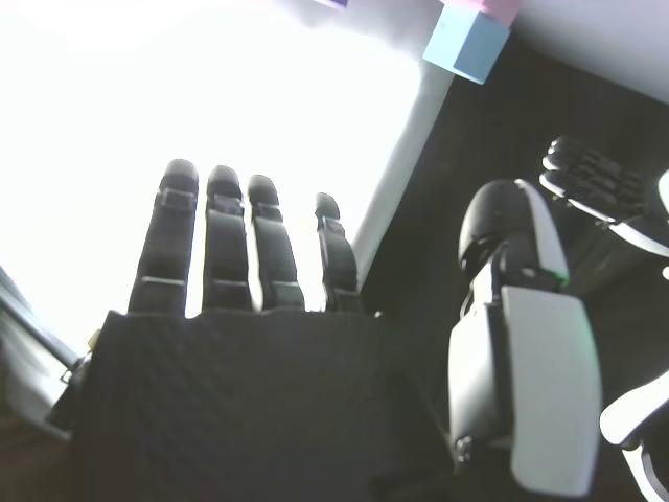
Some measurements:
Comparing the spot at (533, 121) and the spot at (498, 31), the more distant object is the spot at (533, 121).
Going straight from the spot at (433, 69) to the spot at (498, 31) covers 218mm.
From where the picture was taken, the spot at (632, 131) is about 610mm away.
